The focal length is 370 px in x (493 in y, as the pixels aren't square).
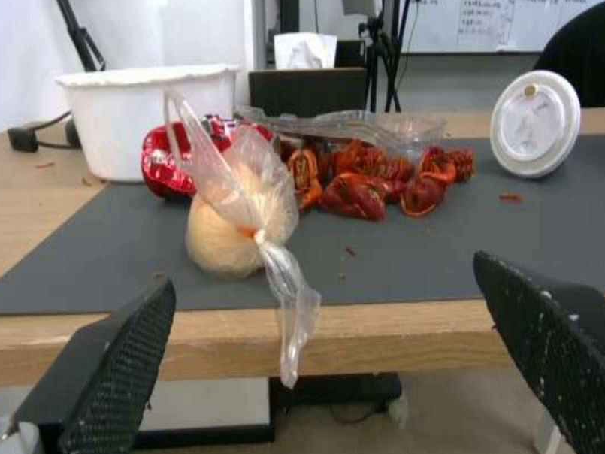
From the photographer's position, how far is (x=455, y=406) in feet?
4.021

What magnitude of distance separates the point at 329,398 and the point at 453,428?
393mm

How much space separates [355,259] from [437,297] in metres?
0.064

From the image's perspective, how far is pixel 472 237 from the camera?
0.314 m

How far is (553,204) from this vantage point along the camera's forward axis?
37.5 cm

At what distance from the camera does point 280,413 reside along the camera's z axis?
1.179m

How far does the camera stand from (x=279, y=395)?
122.7 centimetres

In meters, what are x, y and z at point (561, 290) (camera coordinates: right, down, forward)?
(0.061, 0.011, 0.088)

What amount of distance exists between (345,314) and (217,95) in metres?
0.295

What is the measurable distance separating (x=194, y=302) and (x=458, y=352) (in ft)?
0.540

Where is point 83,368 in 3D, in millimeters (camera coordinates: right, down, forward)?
(-47, 23, 75)

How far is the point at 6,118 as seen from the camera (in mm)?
781

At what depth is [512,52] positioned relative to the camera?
8.481ft

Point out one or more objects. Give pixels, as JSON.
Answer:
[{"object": "knotted clear bag", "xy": [239, 213]}]

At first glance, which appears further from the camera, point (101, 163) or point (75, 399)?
point (101, 163)

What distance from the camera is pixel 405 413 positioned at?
3.850 feet

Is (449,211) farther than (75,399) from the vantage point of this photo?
Yes

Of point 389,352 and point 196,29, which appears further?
point 196,29
